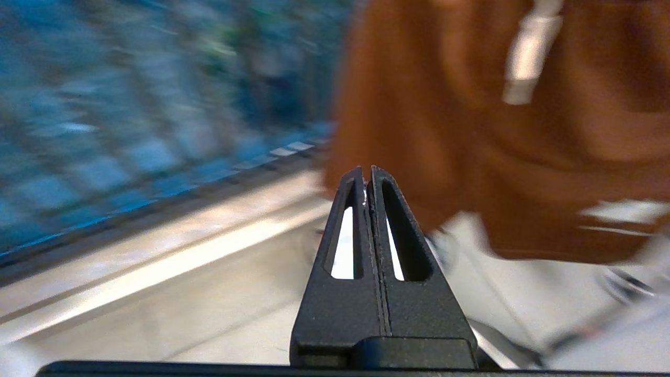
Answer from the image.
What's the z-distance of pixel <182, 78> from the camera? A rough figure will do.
~0.82 m.
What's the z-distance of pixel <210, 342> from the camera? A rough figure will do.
~1.26 m.
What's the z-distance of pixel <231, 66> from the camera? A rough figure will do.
~0.85 m.
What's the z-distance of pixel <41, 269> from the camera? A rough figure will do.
~1.09 m.
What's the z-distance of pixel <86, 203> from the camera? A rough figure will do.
~1.01 m.
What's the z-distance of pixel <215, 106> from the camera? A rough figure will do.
~0.92 m.
